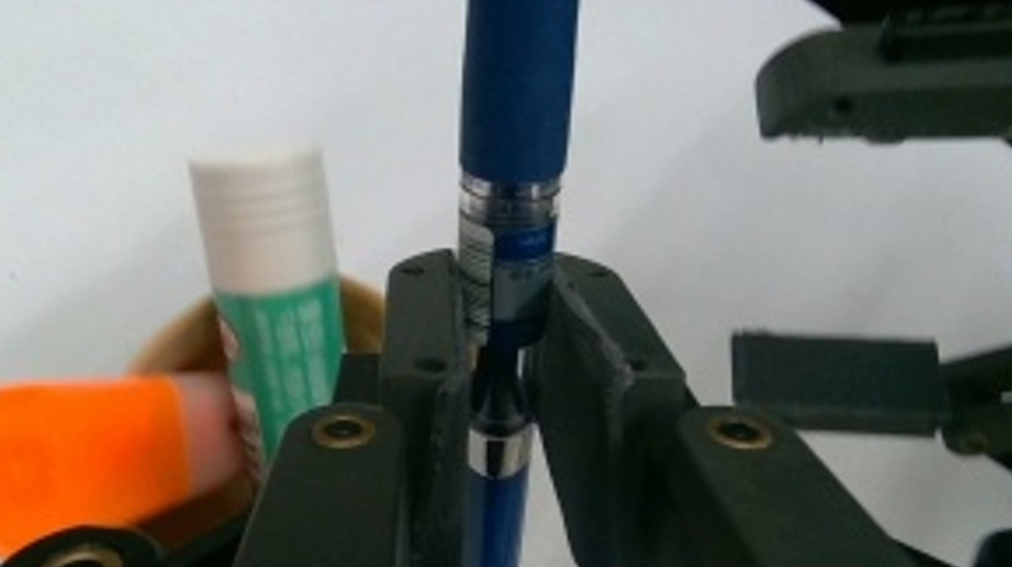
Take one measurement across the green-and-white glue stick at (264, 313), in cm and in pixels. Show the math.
Actual span ≈ 2.2 cm
Endpoints: (223, 320), (337, 302)
Apparent span = √((337 − 223)² + (320 − 302)²) = 115 px
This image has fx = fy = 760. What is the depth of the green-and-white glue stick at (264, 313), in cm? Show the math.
Distance = focal length × actual span / apparent span = 760 × 2.2 / 115 = 14.5 cm
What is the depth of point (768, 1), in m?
0.414
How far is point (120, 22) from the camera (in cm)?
28.6
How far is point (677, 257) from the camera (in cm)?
30.9
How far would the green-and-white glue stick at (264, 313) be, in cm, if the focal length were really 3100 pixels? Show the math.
Distance = focal length × actual span / apparent span = 3100 × 2.2 / 115 = 59.3 cm
